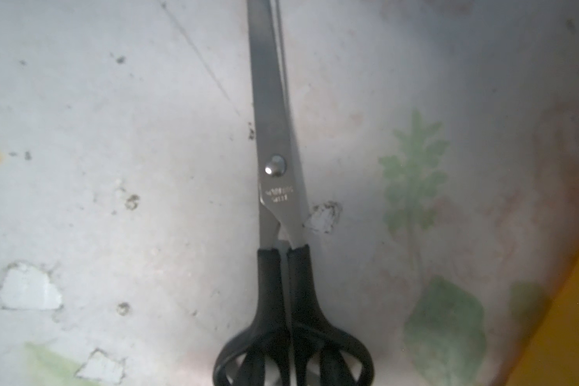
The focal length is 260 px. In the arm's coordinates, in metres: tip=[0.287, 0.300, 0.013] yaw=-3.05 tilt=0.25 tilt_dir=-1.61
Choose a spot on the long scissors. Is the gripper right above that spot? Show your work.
Long scissors: at (319, 342)
Spot straight below the gripper: (286, 356)
Error right in the picture: about 0.011 m
Error up in the picture: about 0.011 m
Picture right, in the arm's axes = (cos(yaw), sin(yaw)) = (cos(-3.05), sin(-3.05)) = (-0.996, -0.091)
Picture up, in the arm's axes = (-sin(yaw), cos(yaw)) = (0.091, -0.996)
Move = error right * picture right + error up * picture up = 0.011 * (-0.996, -0.091) + 0.011 * (0.091, -0.996) = (-0.010, -0.012) m
Target = tip + move = (0.287, 0.300) + (-0.010, -0.012) = (0.277, 0.288) m
Length of the move = sqrt((-0.010)^2 + (-0.012)^2) = 0.016 m
Lined up (within 0.02 m)? 0.016 < 0.02, so yes
